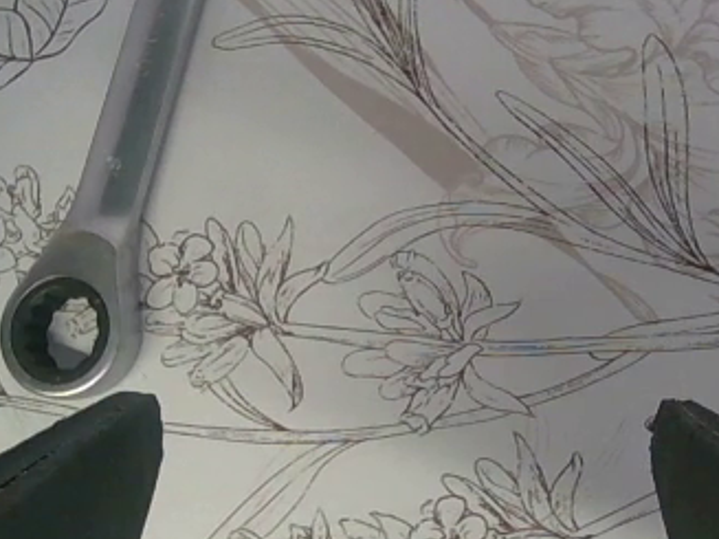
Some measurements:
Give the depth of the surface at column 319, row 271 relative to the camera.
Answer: 0.231 meters
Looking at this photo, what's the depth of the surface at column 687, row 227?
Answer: 0.211 meters
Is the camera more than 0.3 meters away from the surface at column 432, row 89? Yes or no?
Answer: No
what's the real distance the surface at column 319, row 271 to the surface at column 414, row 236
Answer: 0.027 meters
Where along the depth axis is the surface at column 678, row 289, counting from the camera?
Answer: 0.208 meters
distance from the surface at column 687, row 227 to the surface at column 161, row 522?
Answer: 0.155 meters
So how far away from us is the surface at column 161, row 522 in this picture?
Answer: 0.228 meters
